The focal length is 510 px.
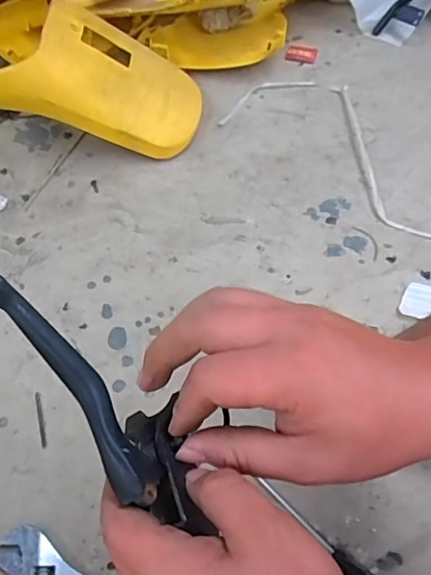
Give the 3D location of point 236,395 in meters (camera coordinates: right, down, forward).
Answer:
(0.009, 0.048, 0.225)

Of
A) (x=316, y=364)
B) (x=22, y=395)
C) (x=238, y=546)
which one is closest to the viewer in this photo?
(x=238, y=546)

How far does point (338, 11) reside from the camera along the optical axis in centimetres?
136.3

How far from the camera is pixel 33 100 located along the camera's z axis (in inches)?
38.83

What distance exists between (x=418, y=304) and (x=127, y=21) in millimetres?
875

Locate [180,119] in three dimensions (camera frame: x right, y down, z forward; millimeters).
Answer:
(-75, -340, 1098)

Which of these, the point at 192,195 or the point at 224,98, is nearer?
the point at 192,195

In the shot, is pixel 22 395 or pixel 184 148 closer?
pixel 22 395

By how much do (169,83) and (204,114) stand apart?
0.096 meters

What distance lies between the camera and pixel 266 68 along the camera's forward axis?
127.3 centimetres

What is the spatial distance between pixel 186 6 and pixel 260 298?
106.4 centimetres

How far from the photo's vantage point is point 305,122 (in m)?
1.188

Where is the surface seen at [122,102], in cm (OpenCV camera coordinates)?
(-18.5, -35.8, 103.5)

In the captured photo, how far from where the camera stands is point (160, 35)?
128.0 centimetres

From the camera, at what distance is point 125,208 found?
39.92 inches

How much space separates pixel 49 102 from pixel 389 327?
2.449 feet

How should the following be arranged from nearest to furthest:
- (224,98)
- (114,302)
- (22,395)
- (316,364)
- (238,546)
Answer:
(238,546) → (316,364) → (22,395) → (114,302) → (224,98)

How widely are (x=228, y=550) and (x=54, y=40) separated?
0.996 meters

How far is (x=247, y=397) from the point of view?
0.736ft

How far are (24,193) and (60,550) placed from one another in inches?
27.09

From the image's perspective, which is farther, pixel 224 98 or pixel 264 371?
pixel 224 98

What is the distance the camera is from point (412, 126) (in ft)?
3.914

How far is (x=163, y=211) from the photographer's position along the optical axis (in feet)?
3.320
